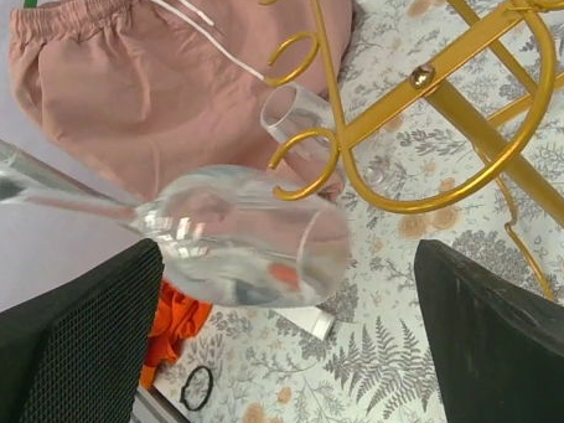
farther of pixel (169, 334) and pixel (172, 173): pixel (169, 334)
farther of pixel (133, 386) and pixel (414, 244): pixel (414, 244)
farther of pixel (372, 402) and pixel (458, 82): pixel (458, 82)
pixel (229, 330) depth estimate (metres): 0.762
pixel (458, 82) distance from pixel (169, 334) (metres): 0.537
